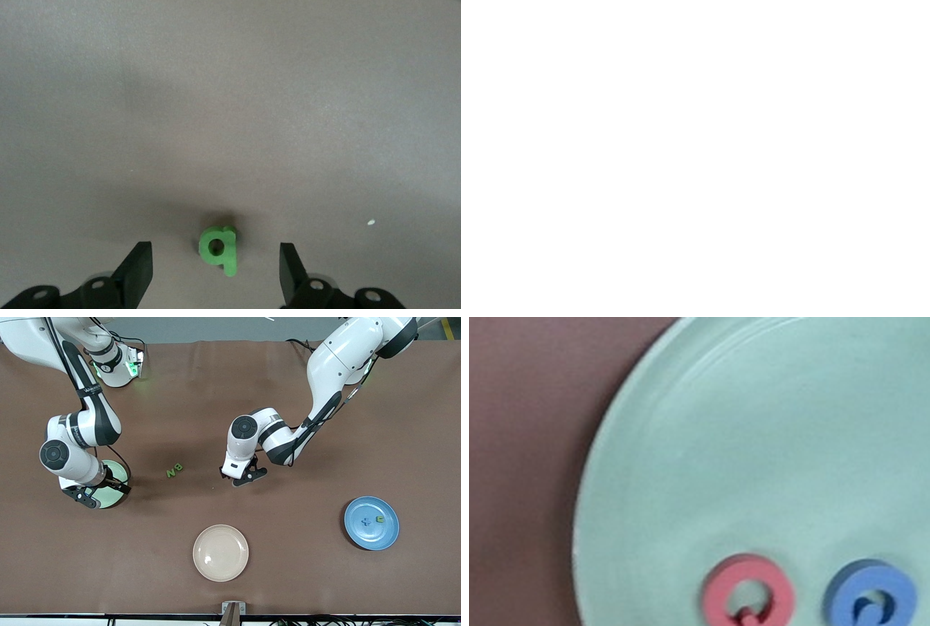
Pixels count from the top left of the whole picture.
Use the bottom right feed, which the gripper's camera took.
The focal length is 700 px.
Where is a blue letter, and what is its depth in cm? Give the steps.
Position in the image: (869, 603)
Edge pixels: (830, 583), (911, 623)
Span in pixels = √((911 - 830)² + (623 - 583)²) = 90 px
True span ≈ 3.3 cm
Distance = focal length × true span / span in pixels = 700 × 3.3 / 90 = 25.7 cm
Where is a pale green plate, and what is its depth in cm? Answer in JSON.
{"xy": [866, 518], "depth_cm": 25.3}
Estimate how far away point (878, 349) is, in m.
0.24
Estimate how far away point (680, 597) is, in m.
0.26
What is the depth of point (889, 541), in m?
0.26
